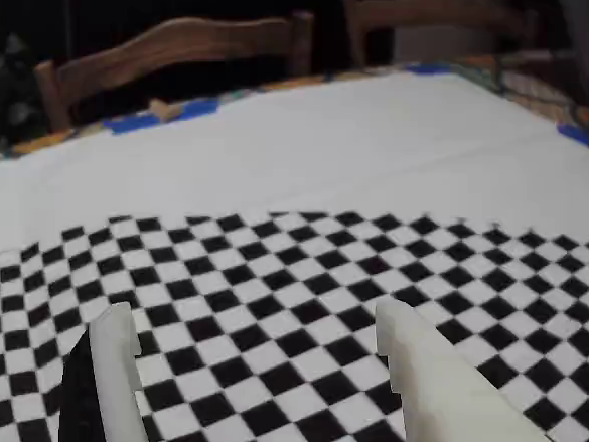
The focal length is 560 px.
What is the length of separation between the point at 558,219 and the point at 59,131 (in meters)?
0.583

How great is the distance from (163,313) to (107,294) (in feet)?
0.142

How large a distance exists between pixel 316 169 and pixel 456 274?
179 mm

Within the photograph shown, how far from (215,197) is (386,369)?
0.726 feet

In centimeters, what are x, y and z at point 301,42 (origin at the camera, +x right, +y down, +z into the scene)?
(0.7, -24.0, 71.2)

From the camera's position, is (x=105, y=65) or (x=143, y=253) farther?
(x=105, y=65)

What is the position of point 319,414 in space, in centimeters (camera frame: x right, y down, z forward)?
(1.1, 9.5, 25.7)

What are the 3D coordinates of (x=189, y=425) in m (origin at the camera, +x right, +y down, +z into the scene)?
(-0.053, 0.101, 0.251)

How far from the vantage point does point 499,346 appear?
29.1 cm

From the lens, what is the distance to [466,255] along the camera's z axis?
0.370 m

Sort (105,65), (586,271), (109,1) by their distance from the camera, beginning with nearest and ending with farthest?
1. (586,271)
2. (105,65)
3. (109,1)

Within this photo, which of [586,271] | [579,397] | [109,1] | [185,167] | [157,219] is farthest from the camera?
[109,1]

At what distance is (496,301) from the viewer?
0.325m

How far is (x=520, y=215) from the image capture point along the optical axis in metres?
0.412

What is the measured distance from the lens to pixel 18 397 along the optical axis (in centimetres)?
25.8

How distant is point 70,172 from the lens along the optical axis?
1.628 feet

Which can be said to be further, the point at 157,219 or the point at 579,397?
the point at 157,219

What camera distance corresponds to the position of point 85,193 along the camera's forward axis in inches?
17.95

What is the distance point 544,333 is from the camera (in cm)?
29.6

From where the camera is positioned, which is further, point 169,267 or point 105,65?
point 105,65

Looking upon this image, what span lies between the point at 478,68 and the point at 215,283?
0.600 meters

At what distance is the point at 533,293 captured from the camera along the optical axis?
1.080 feet

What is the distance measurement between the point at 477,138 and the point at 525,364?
32.2cm
